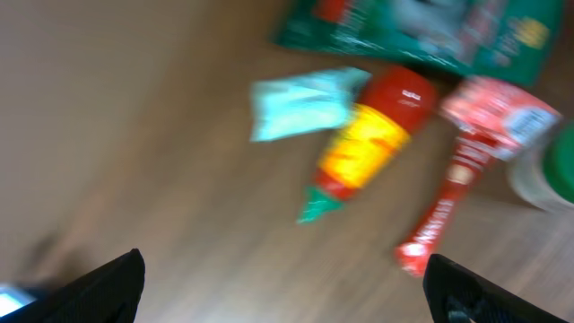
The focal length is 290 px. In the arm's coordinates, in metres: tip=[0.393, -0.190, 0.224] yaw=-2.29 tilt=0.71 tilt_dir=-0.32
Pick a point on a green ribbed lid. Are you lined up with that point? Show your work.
Green ribbed lid: at (559, 156)
Where the gripper would land if lowered straight down: (354, 238)
Error right in the picture: about 0.148 m
Error up in the picture: about 0.060 m
Picture right, in the arm's axes = (cos(yaw), sin(yaw)) = (cos(-2.29), sin(-2.29)) = (-0.659, -0.752)
Picture up, in the arm's axes = (-sin(yaw), cos(yaw)) = (0.752, -0.659)
Move = error right * picture right + error up * picture up = 0.148 * (-0.659, -0.752) + 0.060 * (0.752, -0.659) = (-0.052, -0.151) m
Target = tip + move = (0.393, -0.190) + (-0.052, -0.151) = (0.341, -0.341) m
Length of the move = sqrt((-0.052)^2 + (-0.151)^2) = 0.160 m
Lined up (within 0.02 m)? 0.160 >= 0.02, so no
